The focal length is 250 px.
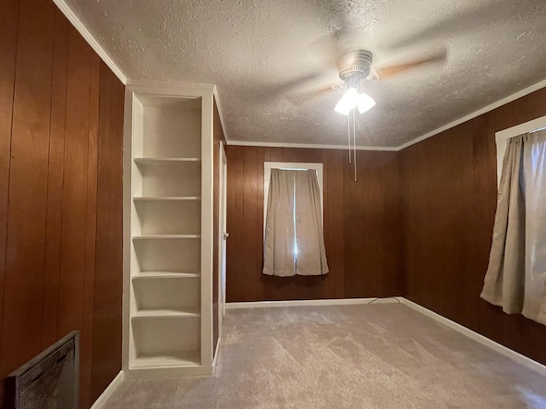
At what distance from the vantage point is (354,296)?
11.9 ft

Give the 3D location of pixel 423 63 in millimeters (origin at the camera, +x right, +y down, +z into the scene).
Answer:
(1017, -954, 1700)

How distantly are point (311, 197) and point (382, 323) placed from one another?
1792mm

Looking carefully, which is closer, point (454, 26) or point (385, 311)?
point (454, 26)

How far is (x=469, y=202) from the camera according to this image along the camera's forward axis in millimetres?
2649

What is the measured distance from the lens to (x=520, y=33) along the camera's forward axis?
56.5 inches

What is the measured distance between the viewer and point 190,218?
2197 millimetres

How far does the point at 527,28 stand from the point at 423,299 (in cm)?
298

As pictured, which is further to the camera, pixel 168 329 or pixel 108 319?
pixel 168 329

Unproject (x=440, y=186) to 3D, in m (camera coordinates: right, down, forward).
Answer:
(2.03, -0.21, 3.03)

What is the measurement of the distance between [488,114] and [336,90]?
163 cm

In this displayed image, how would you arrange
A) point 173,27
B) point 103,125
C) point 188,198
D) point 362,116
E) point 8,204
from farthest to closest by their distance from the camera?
point 362,116 → point 188,198 → point 103,125 → point 173,27 → point 8,204

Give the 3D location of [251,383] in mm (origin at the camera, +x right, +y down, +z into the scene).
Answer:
(-159, 1336, 1809)

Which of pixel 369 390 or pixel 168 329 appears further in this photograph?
pixel 168 329

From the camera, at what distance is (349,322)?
2.92 m

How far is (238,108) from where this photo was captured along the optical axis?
2.43 m

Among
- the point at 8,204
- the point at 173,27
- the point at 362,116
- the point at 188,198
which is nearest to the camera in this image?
the point at 8,204

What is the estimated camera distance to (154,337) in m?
2.07

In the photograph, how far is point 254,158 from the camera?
3540mm

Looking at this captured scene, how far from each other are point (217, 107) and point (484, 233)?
2.90m

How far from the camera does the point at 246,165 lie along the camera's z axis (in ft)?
11.6

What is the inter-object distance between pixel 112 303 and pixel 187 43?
1.80 meters

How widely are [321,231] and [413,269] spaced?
1394 mm
